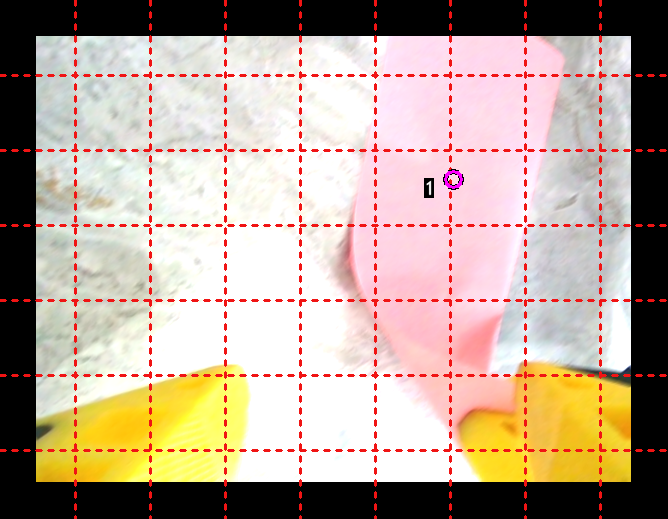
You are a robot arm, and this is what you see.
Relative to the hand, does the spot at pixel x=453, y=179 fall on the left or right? Should be right.
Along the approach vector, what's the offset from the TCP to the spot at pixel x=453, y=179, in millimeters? Approximately 86 mm.
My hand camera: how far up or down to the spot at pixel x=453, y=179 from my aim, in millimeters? Shift 21 mm up to line up.
